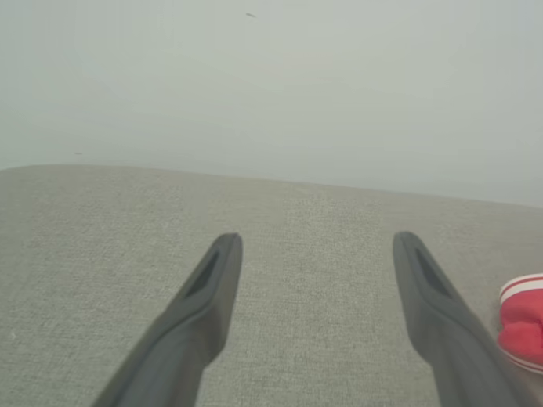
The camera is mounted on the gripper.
The extra depth of the spot at pixel (516, 256) over the spot at pixel (509, 299) is 9.2 cm.
The depth of the spot at pixel (103, 102) is 60.3 cm.
The segment joining the spot at pixel (22, 52) and the spot at pixel (516, 256) has a length of 67.8 cm.
